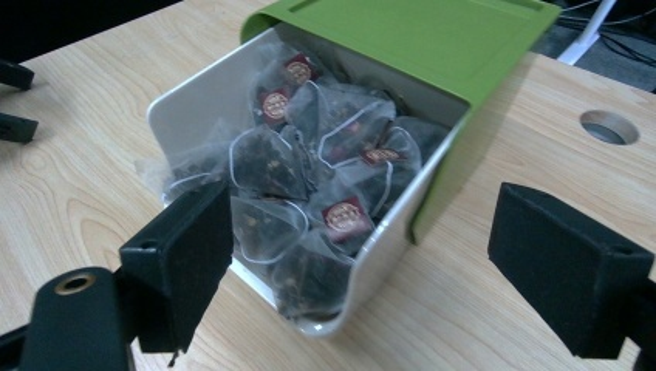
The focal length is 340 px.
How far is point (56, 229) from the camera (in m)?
0.256
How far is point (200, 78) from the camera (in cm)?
18.6
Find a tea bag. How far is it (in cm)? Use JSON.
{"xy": [269, 220], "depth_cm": 16.9}
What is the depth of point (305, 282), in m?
0.156
